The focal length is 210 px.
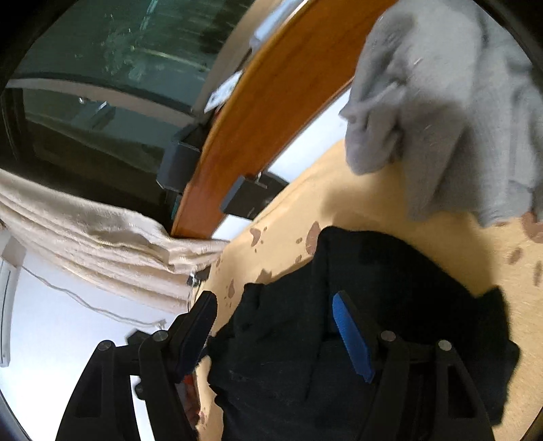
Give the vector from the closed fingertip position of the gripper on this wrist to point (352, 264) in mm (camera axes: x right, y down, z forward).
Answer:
(63, -15, 34)

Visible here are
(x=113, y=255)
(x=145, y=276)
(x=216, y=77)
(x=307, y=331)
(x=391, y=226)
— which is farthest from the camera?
(x=145, y=276)

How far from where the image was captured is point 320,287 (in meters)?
0.190

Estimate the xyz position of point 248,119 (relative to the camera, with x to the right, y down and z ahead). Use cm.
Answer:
(-3.5, -16.5, 25.6)

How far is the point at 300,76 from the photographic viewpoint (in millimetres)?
195

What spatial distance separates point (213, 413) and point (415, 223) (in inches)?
18.99

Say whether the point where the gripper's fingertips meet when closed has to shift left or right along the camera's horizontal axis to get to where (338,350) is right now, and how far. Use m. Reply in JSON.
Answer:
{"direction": "right", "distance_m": 0.053}

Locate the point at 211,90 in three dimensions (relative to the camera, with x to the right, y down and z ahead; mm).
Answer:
(-111, -265, 294)

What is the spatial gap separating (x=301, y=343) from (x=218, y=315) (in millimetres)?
323

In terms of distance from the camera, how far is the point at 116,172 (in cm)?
60.8

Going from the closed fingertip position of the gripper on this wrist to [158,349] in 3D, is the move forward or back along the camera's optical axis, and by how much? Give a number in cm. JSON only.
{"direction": "back", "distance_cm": 6.7}

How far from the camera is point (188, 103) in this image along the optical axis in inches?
13.38

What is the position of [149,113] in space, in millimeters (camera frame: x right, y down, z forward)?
(-262, -262, 326)

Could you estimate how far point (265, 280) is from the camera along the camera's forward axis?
0.323 meters

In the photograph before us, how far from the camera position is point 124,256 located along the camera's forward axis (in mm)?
546

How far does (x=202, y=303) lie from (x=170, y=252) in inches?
23.00

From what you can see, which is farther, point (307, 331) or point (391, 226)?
point (307, 331)

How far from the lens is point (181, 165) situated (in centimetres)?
31.3

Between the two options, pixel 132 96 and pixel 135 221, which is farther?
pixel 135 221

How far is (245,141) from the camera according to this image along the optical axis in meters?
0.291

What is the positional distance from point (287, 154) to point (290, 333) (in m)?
0.259

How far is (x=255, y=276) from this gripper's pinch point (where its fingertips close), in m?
0.228

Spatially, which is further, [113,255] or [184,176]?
[113,255]

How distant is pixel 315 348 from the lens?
6.73 inches

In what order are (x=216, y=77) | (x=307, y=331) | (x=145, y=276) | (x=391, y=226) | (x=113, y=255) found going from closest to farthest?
(x=391, y=226), (x=307, y=331), (x=216, y=77), (x=113, y=255), (x=145, y=276)

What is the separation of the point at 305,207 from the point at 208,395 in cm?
45.5

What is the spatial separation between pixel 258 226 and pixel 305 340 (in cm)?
26.1
